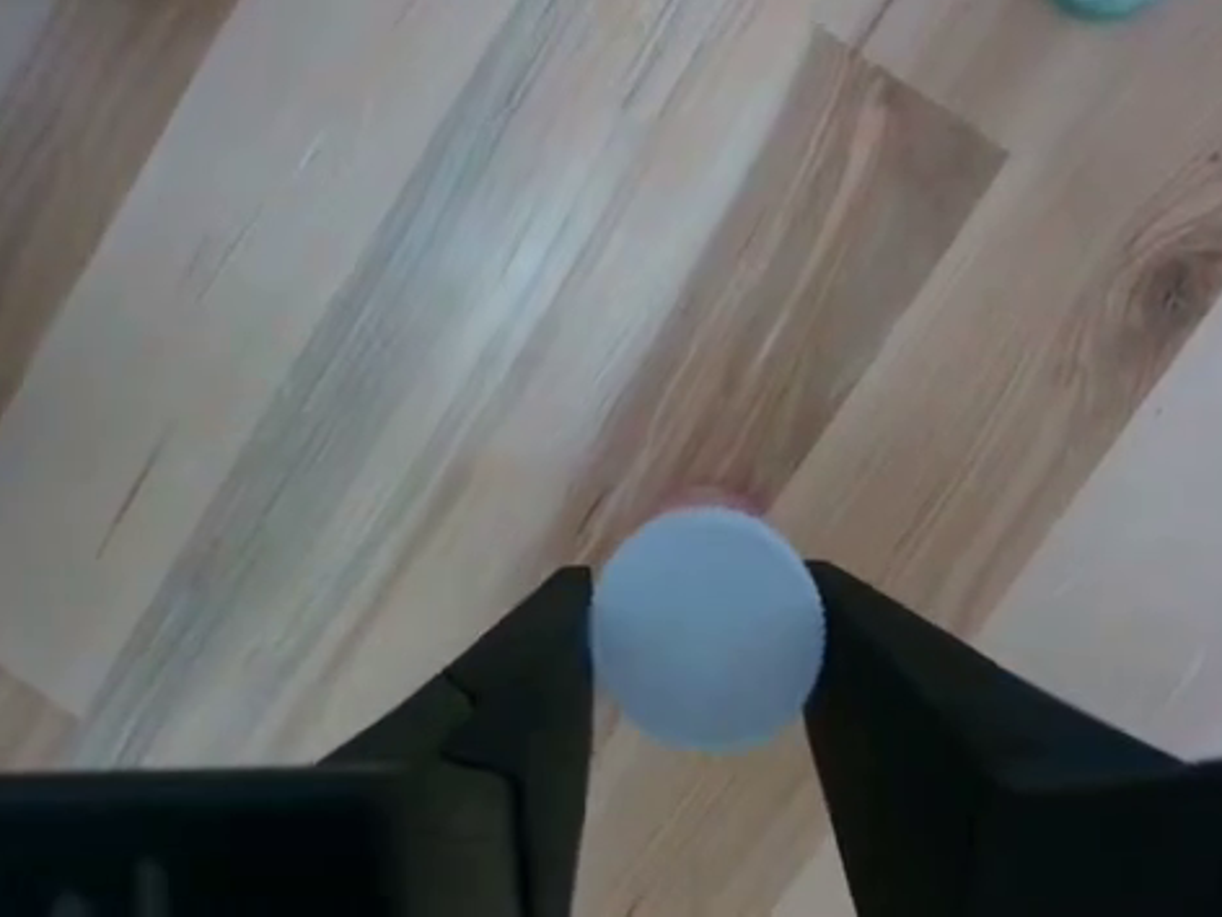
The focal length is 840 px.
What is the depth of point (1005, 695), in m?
0.069
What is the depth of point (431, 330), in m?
0.157
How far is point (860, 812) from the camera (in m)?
0.081
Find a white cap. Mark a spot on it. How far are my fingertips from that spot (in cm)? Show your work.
Where the fingertips would meet: at (689, 604), depth ≈ 11.0 cm
White cap: at (710, 628), depth ≈ 9.4 cm
Ahead = object depth - fingertip depth = 9.4 - 11.0 = -1.6 cm
Right of the fingertips ≈ 0.1 cm
Down from the fingertips ≈ 0.0 cm
Straight-line distance = sqrt(ahead^2 + right^2 + down^2) = sqrt((-1.6)^2 + 0.1^2 + 0.0^2) = 1.6 cm
